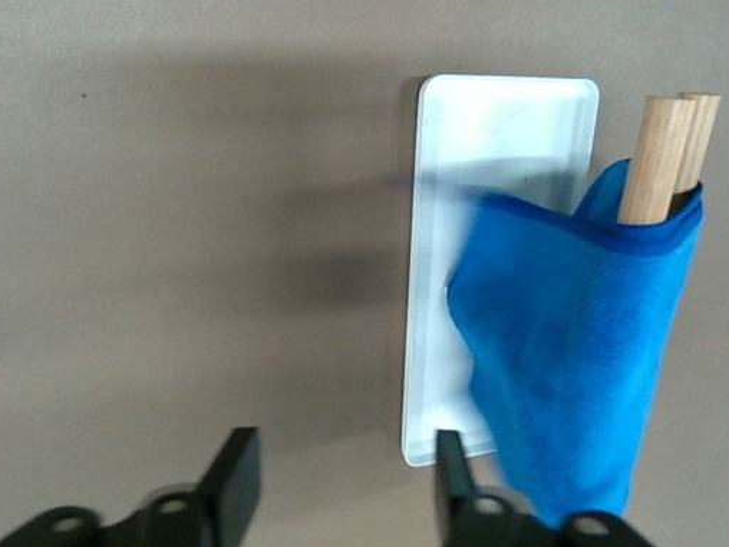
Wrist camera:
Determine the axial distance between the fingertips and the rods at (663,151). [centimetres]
2.6 cm
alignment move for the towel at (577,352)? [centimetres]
8.6 cm to the right, 2.6 cm up
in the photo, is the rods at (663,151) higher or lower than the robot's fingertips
higher
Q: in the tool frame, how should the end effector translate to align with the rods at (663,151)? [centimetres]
10.3 cm to the right, 9.9 cm up
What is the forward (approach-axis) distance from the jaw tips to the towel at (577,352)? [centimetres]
5.2 cm
